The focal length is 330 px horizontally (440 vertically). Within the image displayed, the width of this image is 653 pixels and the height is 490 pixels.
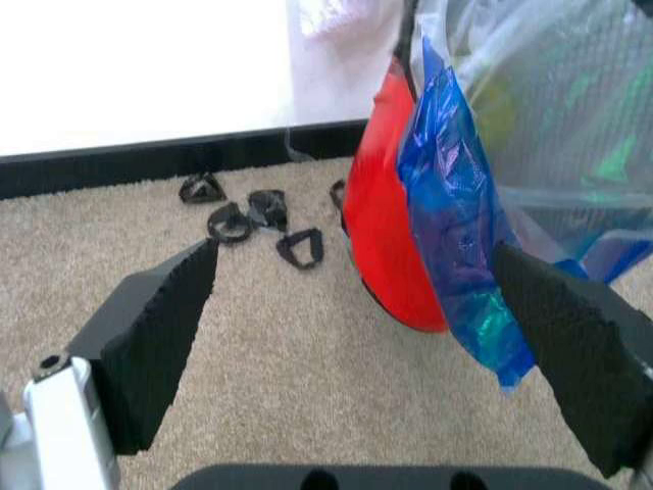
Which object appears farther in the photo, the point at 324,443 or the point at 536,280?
the point at 324,443

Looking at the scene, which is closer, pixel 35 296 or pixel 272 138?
pixel 35 296

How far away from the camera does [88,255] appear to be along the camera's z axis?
42.1cm

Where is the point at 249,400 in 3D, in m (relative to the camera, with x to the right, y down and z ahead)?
(-0.081, 0.121, 0.344)

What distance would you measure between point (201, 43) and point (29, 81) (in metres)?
0.205

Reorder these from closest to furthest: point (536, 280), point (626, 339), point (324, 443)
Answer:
point (626, 339) → point (536, 280) → point (324, 443)

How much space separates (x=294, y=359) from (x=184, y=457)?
0.424 feet

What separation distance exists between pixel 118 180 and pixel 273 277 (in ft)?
0.871

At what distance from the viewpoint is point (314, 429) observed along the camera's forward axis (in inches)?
13.25

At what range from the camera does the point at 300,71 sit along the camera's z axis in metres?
0.478

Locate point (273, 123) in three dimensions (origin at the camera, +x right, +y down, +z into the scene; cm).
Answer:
(-8.2, -14.2, 51.1)

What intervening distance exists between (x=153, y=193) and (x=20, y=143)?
16.2 centimetres

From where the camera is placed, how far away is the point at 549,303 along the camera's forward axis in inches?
3.70

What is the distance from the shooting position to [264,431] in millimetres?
330

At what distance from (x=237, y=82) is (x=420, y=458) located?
418 millimetres

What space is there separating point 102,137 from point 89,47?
0.304 feet

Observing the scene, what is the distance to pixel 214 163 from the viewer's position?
1.684ft

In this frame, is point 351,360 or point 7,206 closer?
point 351,360

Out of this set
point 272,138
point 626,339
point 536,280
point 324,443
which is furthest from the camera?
point 272,138

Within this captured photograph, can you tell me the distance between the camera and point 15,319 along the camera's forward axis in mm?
365

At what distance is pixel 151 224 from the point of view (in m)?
0.458

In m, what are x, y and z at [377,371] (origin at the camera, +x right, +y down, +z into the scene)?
(0.057, 0.107, 0.378)

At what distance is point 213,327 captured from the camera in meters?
0.385
